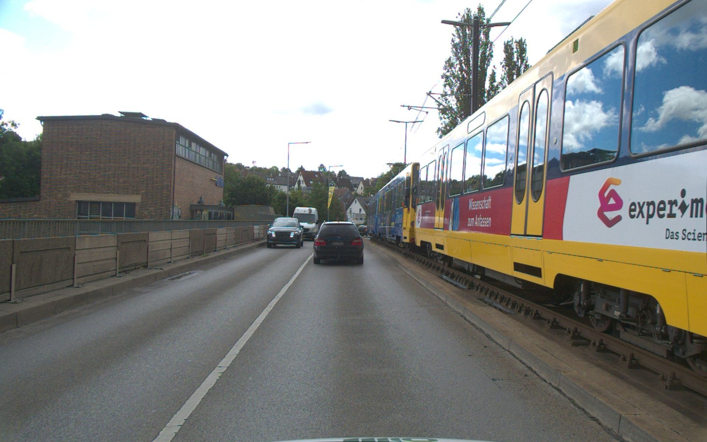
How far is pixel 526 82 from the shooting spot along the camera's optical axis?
28.8 feet

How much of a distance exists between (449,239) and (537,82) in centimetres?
637

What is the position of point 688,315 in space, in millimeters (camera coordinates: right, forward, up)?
(2504, 4528, -713)

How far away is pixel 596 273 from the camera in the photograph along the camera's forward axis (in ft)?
20.0

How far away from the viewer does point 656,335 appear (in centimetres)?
528

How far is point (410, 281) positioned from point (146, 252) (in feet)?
22.2

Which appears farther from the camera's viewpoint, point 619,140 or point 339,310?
point 339,310

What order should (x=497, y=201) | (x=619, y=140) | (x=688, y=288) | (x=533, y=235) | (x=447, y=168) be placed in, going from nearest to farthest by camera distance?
(x=688, y=288)
(x=619, y=140)
(x=533, y=235)
(x=497, y=201)
(x=447, y=168)

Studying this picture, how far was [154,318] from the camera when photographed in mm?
9552

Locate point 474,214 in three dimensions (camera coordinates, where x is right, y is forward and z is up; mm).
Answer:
(2250, 11566, 60)

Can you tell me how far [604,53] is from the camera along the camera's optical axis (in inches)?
243

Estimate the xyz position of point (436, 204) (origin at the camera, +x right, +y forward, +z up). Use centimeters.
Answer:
(214, 1655, 33)

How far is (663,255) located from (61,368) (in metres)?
5.95

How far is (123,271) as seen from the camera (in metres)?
13.5

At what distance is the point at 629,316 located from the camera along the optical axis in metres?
5.92

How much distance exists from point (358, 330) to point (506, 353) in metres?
2.29

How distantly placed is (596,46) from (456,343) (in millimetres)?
3801

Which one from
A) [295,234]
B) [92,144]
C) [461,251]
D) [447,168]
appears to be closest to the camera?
[461,251]

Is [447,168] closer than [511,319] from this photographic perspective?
No

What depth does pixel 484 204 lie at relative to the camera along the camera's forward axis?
1087cm

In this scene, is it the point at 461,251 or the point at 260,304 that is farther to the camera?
the point at 461,251

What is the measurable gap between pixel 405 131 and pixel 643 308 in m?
47.6

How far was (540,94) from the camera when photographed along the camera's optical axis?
26.6 ft
